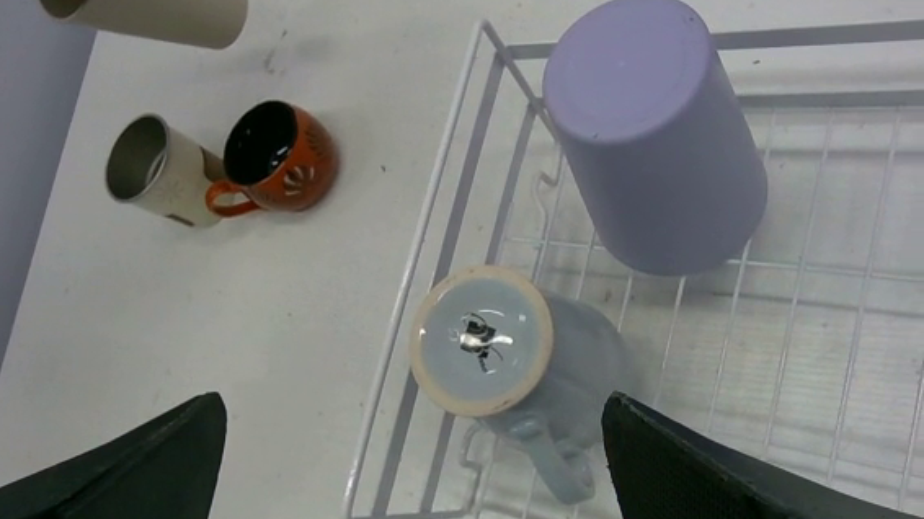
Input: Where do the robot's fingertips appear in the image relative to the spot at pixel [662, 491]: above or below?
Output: above
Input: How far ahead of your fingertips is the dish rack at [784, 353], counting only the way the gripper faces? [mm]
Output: 118
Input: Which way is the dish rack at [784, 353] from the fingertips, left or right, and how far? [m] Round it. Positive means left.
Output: -0.20
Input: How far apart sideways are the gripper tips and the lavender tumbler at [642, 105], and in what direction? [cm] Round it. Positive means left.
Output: -8
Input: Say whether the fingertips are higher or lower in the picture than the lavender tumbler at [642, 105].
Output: lower
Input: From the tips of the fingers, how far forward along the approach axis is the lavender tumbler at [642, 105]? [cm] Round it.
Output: 12
